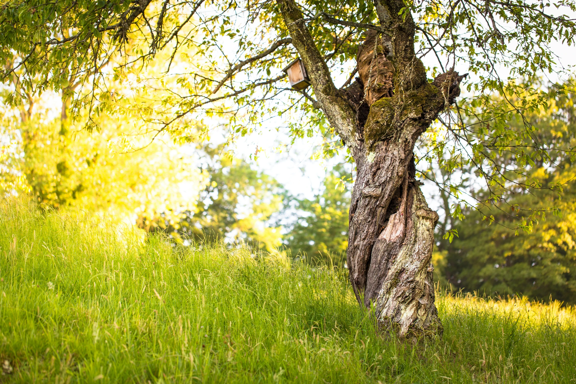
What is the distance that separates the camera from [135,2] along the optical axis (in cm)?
483

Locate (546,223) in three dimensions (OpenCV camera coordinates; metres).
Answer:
(11.67, 1.43, 16.59)

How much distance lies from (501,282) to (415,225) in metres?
18.7

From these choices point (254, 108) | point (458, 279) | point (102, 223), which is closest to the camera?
point (102, 223)

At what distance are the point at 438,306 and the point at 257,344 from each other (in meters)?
3.20

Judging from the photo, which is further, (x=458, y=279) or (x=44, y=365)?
(x=458, y=279)

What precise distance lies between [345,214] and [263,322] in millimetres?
20480

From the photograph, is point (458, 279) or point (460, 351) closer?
point (460, 351)

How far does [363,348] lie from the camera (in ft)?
10.2

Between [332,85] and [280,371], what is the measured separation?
11.5 ft

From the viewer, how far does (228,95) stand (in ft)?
19.3

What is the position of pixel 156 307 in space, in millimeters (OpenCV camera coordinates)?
(-1150, 1014, 3211)

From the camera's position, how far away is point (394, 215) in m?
3.96

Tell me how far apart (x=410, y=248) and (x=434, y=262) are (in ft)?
65.5

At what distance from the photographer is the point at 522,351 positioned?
150 inches

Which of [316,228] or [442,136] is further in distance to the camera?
[316,228]

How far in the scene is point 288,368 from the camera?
2.64 meters

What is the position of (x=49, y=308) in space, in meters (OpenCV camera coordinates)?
(-1.80, 0.88, 2.77)

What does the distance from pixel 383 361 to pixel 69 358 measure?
2.28 m

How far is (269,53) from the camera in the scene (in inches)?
223

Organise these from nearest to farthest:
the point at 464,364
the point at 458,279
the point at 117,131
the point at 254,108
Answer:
the point at 464,364, the point at 254,108, the point at 117,131, the point at 458,279

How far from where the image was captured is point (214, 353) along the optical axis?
2.63 metres

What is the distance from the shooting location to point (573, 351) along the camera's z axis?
13.2 ft
